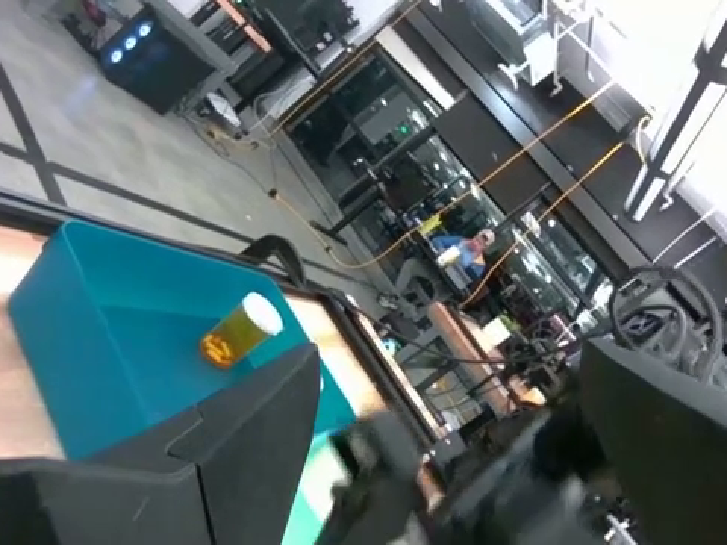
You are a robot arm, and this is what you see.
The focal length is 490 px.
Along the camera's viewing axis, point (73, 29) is 275 cm out.
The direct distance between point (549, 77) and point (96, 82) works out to 331 cm.
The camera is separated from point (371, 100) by 427 cm.
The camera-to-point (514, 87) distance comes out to 405 cm.
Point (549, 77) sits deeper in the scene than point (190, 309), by 352 cm.
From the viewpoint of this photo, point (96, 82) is 262 cm away.
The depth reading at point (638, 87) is 346 cm.
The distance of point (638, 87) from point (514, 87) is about 98 cm.
